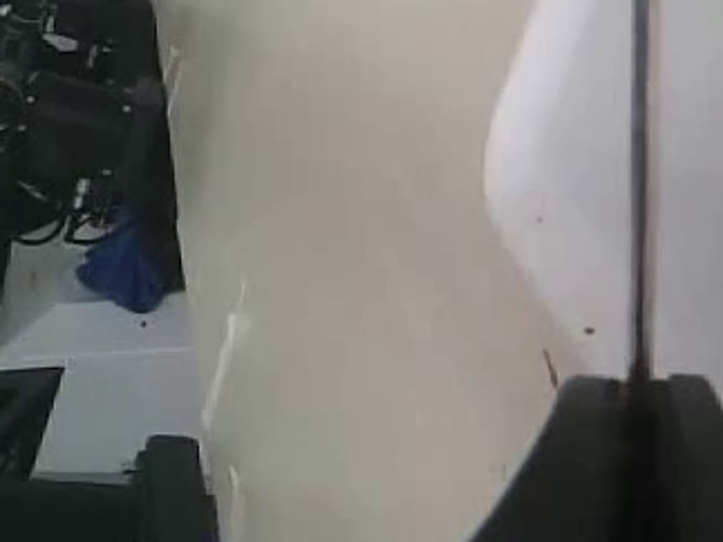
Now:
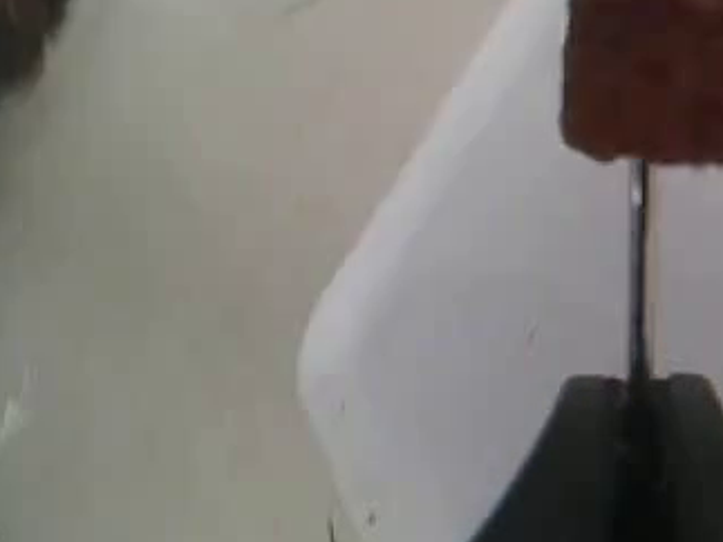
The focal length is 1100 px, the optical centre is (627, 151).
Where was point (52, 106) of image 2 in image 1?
[233, 27]
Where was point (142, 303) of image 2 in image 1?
[330, 183]
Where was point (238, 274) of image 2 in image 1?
[414, 123]
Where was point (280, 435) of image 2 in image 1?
[480, 279]
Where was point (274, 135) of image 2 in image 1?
out of view
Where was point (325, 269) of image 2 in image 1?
[500, 87]
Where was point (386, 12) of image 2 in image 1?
out of view
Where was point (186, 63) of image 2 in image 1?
out of view
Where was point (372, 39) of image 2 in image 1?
out of view
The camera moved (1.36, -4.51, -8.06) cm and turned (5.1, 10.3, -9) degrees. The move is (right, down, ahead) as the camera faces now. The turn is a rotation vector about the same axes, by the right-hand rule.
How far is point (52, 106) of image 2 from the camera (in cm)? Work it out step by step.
Match in image 1: (233, 27)
Lens distortion: small
With the camera's turn undone = (233, 27) rotated by (-5.1, -10.3, 9) degrees = (17, 38)
Shift in y = 38 - 106 = -68 px
Pixels from centre = 38 - 151 = -113 px
Depth = (focal length * move down - pixels from centre * move ahead) / shift = (1100 * (-4.51) - (-113) * (-8.06)) / (-68) = (-4961 - 910.78) / (-68) = -5871.78 / (-68) = 86.3 cm
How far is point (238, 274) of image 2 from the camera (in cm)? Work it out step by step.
Match in image 1: (414, 123)
Lens distortion: small
With the camera's turn undone = (414, 123) rotated by (-5.1, -10.3, 9) degrees = (199, 171)
Shift in y = 171 - 274 = -103 px
Pixels from centre = 171 - 151 = 20 px
Depth = (focal length * move down - pixels from centre * move ahead) / shift = (1100 * (-4.51) - 20 * (-8.06)) / (-103) = (-4961 - (-161.2)) / (-103) = -4799.8 / (-103) = 46.6 cm
